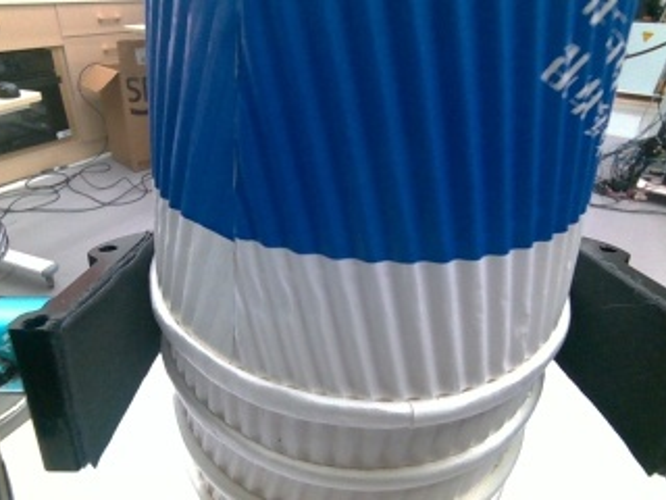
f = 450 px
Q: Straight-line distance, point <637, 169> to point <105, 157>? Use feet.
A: 9.7 feet.
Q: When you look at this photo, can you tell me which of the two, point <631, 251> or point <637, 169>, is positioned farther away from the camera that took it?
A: Point <637, 169>.
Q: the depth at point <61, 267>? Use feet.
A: 5.3 feet.
